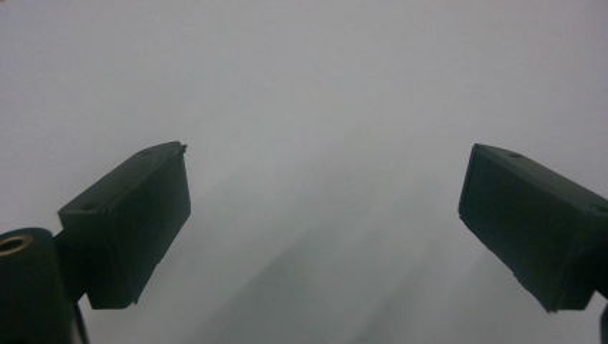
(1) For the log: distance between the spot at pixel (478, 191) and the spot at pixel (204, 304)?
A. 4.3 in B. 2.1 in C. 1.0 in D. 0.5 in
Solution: A
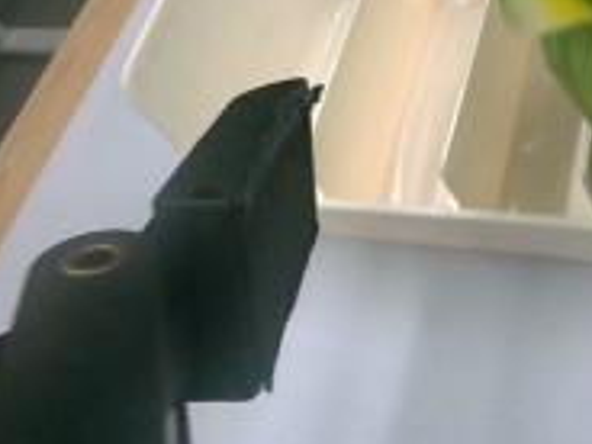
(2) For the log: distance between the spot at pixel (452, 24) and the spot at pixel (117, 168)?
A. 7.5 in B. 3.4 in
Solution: A
